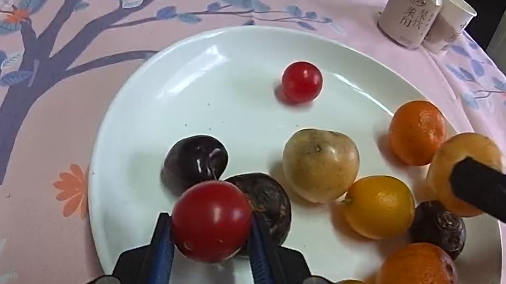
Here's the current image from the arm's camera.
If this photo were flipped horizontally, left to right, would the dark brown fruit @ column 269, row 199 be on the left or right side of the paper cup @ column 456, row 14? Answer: right
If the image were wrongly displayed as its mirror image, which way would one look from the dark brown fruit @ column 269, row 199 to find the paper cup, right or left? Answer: left
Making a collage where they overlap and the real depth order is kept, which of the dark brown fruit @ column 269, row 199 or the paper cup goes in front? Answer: the dark brown fruit
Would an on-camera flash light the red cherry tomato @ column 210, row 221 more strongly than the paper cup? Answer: yes
